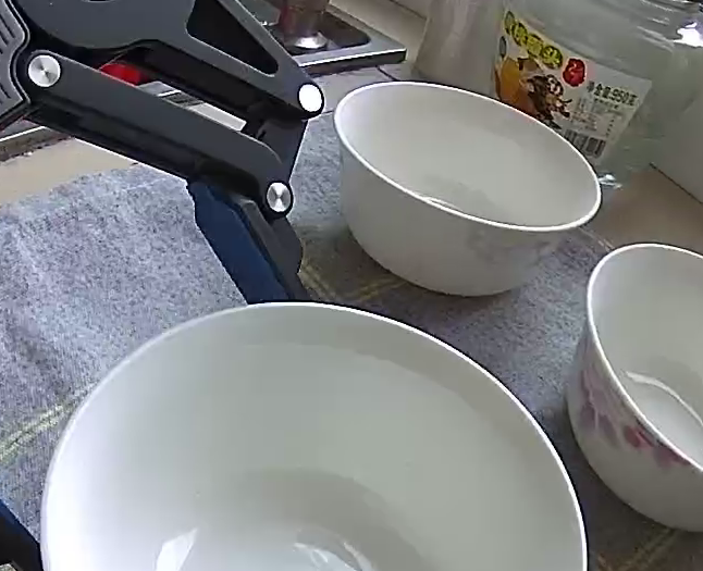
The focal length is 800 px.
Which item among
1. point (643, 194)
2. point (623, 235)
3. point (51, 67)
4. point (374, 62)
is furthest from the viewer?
point (374, 62)

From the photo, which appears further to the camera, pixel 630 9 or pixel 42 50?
pixel 630 9

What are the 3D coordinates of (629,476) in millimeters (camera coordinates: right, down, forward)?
(89, 58, 242)

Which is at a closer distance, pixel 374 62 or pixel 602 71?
pixel 602 71

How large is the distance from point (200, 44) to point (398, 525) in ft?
0.382

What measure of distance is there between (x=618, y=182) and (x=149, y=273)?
0.856ft

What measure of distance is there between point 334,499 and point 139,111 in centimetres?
9.6

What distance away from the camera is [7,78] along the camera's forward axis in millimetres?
146

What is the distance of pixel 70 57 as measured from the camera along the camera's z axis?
0.521 feet

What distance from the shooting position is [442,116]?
365 millimetres

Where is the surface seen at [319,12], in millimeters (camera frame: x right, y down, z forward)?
(-19, -178, 502)

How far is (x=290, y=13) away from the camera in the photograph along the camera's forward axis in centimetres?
50.1

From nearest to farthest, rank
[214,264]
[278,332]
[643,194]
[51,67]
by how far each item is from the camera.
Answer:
1. [51,67]
2. [278,332]
3. [214,264]
4. [643,194]

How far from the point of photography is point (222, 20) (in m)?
0.181

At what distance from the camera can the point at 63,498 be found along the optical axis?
0.136m

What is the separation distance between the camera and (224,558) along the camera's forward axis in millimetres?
166

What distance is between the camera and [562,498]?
0.150 meters

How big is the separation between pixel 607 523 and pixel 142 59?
0.680 ft

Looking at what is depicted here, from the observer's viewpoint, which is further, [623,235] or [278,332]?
[623,235]

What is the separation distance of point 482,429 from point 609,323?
0.140 m

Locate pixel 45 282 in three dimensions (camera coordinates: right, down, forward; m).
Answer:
(-0.115, -0.005, 0.291)

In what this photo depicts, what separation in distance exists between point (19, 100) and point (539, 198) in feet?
0.809

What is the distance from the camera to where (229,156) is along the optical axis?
0.178 meters
